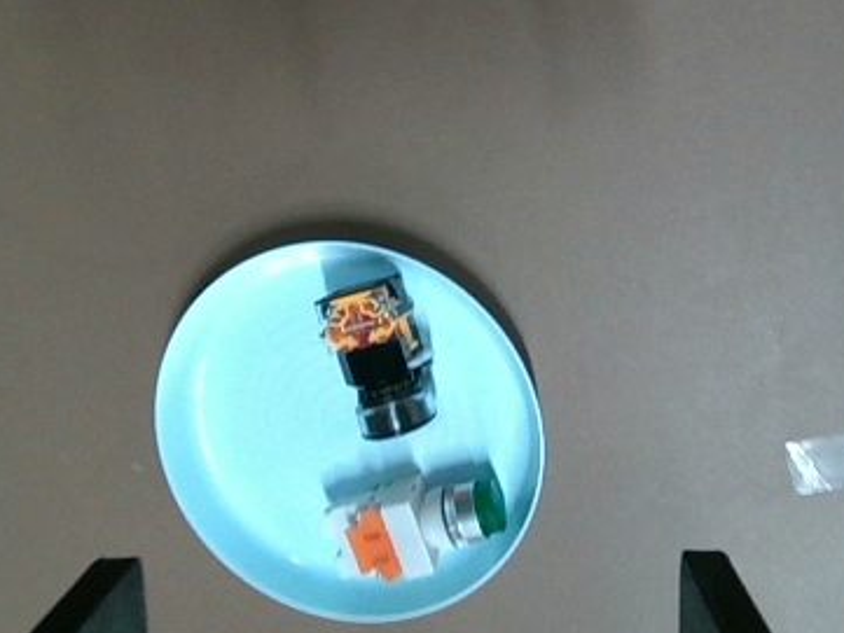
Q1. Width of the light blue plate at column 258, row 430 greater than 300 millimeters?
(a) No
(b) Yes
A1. (a)

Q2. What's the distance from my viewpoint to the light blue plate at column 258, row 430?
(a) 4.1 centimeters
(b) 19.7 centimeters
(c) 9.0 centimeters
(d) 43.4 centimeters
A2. (d)

